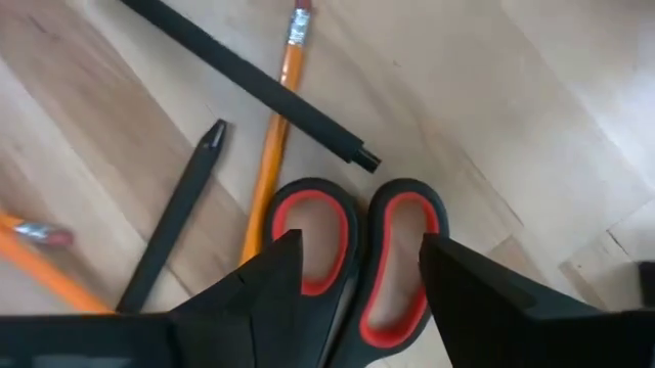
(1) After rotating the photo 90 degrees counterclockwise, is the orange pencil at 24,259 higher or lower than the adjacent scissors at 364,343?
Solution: lower
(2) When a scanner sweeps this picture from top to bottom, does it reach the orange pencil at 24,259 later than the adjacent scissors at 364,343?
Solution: no
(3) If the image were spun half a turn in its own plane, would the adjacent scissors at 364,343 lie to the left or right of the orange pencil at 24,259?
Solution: left
